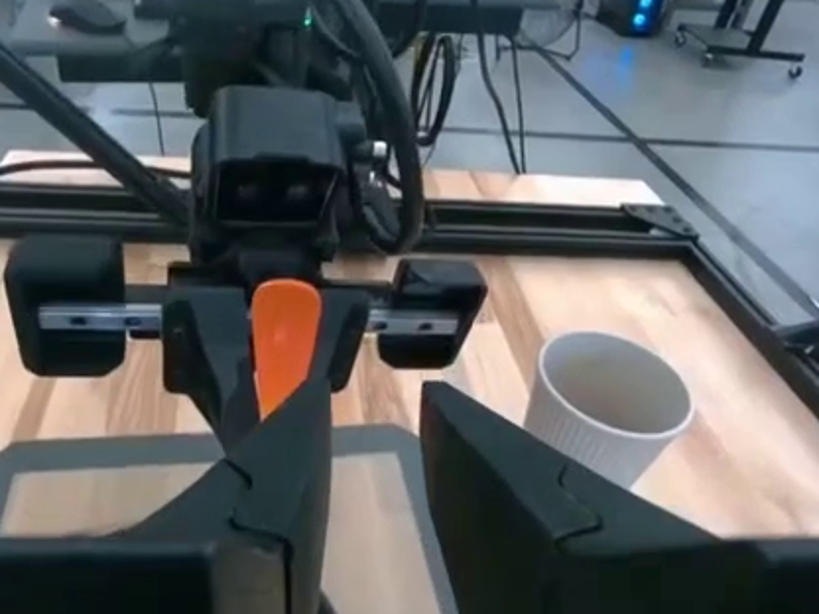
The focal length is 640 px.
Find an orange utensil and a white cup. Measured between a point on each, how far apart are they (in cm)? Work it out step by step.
Orange utensil: pixel (286, 306), depth ≈ 21.8 cm
White cup: pixel (636, 394), depth ≈ 36.8 cm
Difference across the image ≈ 20.3 cm
Depth difference = 36.8 - 21.8 = 15.0 cm
Total distance = √(difference across the image² + depth difference²) = √(20.3² + 15.0²) = 25.2 cm
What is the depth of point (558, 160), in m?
2.727
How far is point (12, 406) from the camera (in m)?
0.429
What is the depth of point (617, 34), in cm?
428.0
